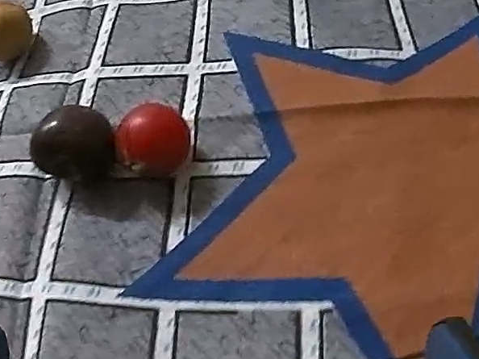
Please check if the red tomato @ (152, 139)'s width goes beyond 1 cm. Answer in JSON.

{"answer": true}

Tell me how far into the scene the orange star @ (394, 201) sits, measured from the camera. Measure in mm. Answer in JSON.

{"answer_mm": 141}

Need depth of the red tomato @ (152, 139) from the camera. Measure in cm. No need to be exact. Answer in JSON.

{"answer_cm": 14}

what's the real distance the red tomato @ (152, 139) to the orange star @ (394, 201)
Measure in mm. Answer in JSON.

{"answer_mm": 74}

